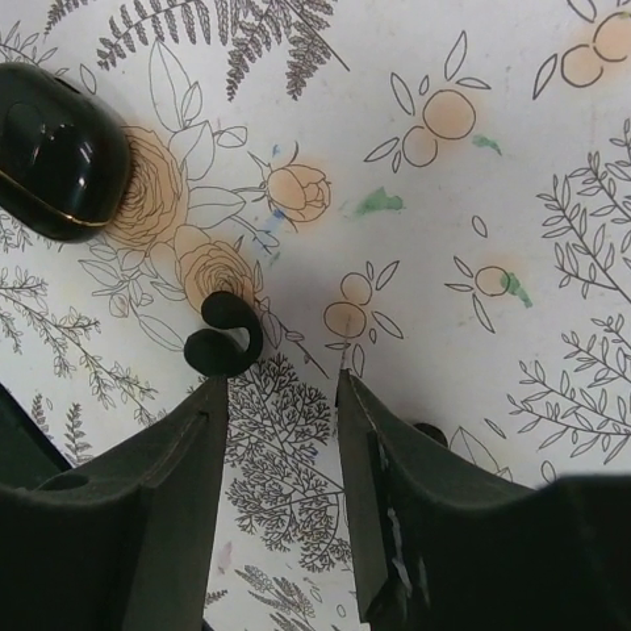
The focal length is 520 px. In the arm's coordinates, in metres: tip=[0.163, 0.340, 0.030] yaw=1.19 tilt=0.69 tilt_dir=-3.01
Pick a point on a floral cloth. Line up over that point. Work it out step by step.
Floral cloth: pixel (458, 263)
Spot straight below the gripper: (301, 369)
Offset right in the picture ~ 0.043 m
Offset up in the picture ~ 0.037 m
Picture right, in the arm's axes = (cos(yaw), sin(yaw)) = (cos(1.19), sin(1.19)) = (0.372, 0.928)
Picture up, in the arm's axes = (-sin(yaw), cos(yaw)) = (-0.928, 0.372)
Move = offset right * picture right + offset up * picture up = 0.043 * (0.372, 0.928) + 0.037 * (-0.928, 0.372) = (-0.018, 0.054) m
New position = tip + move = (0.163, 0.340) + (-0.018, 0.054) = (0.145, 0.394) m
Length of the move = sqrt((-0.018)**2 + 0.054**2) = 0.057 m
Lined up already (within 0.02 m)? 0.057 >= 0.02, so no
